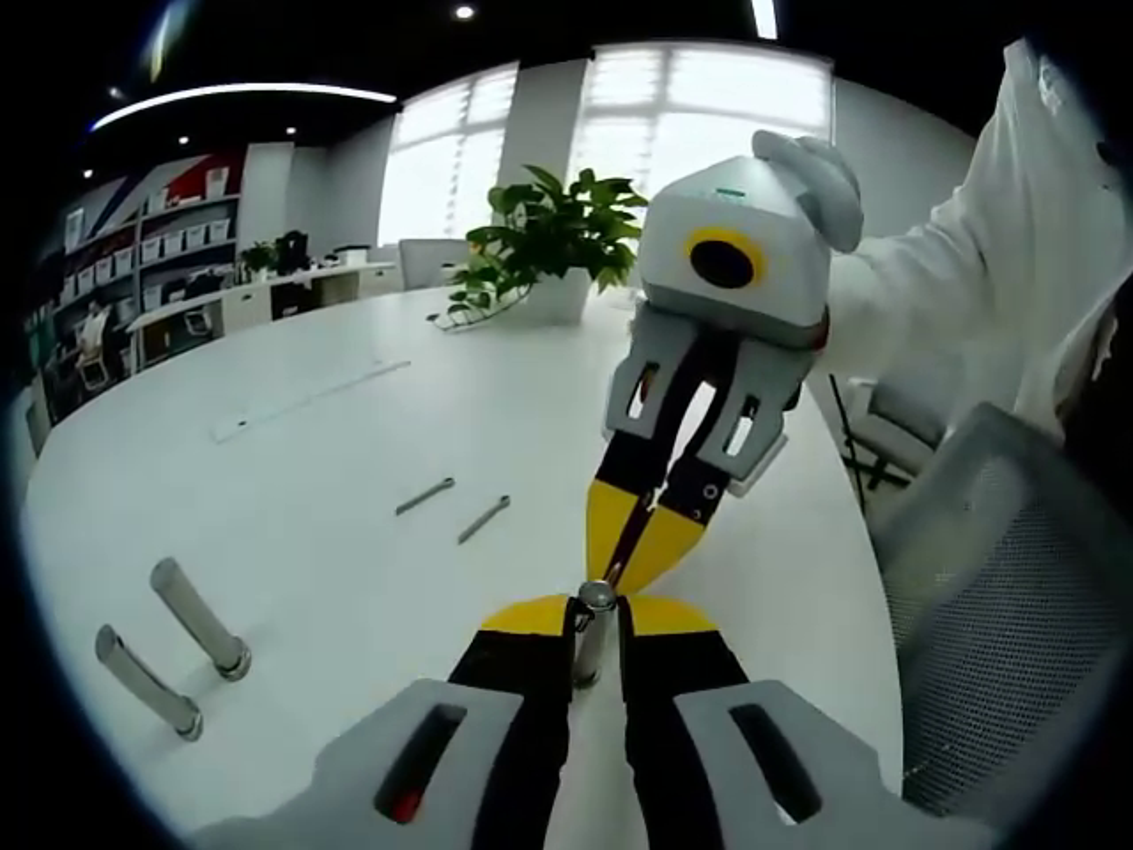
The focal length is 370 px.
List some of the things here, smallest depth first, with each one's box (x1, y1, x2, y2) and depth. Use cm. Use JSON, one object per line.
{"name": "green potted plant", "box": [448, 165, 648, 324], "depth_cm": 69.2}
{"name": "gray mesh chair", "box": [398, 239, 471, 290], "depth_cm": 139.3}
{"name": "white window blind", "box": [377, 66, 517, 244], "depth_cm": 262.8}

